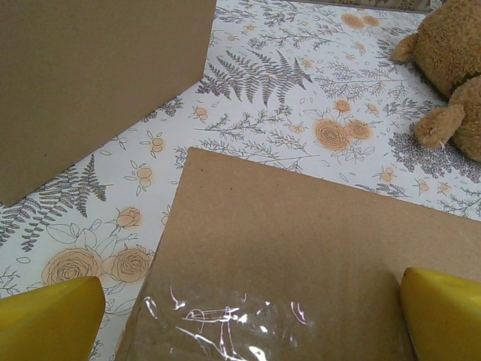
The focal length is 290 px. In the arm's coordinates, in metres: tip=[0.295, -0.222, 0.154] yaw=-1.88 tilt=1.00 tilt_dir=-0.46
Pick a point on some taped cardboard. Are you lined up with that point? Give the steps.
Taped cardboard: at (87, 67)
Going straight down, the gripper lands at: (248, 288)
Gap right in the image ≈ -0.098 m
Gap up in the image ≈ 0.148 m
Image right, in the arm's axes = (cos(yaw), sin(yaw)) = (cos(-1.88), sin(-1.88)) = (-0.304, -0.953)
Image up, in the arm's axes = (-sin(yaw), cos(yaw)) = (0.953, -0.304)
Move = gap right × image right + gap up × image up = -0.098 × (-0.304, -0.953) + 0.148 × (0.953, -0.304) = (0.171, 0.048) m
Goal = tip + move = (0.295, -0.222) + (0.171, 0.048) = (0.466, -0.174) m
Distance to move = √(0.171² + 0.048²) = 0.178 m
Lined up (within 0.02 m)? 0.178 ≥ 0.02, so no
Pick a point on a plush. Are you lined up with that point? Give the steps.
Plush: at (445, 47)
Going straight down, the gripper lands at: (248, 288)
Gap right in the image ≈ 0.294 m
Gap up in the image ≈ 0.330 m
Image right, in the arm's axes = (cos(yaw), sin(yaw)) = (cos(-1.88), sin(-1.88)) = (-0.304, -0.953)
Image up, in the arm's axes = (-sin(yaw), cos(yaw)) = (0.953, -0.304)
Move = gap right × image right + gap up × image up = 0.294 × (-0.304, -0.953) + 0.330 × (0.953, -0.304) = (0.225, -0.381) m
Goal = tip + move = (0.295, -0.222) + (0.225, -0.381) = (0.520, -0.603) m
Distance to move = √(0.225² + (-0.381)²) = 0.442 m
Lined up (within 0.02 m)? 0.442 ≥ 0.02, so no
